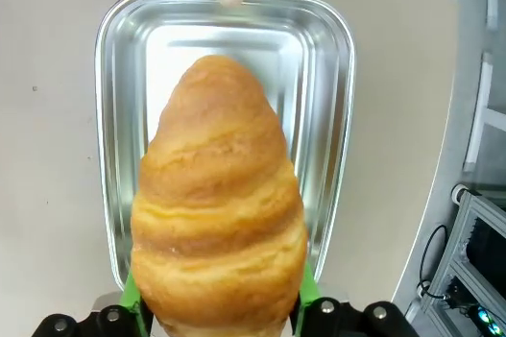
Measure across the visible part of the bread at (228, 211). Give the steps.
Real span ≈ 5.8 cm
Opposite edges: (136, 197), (304, 223)
Span in the image = √((304 − 136)² + (223 − 197)²) = 170 px
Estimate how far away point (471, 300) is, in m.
1.068
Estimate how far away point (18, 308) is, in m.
0.284
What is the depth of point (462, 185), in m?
1.173
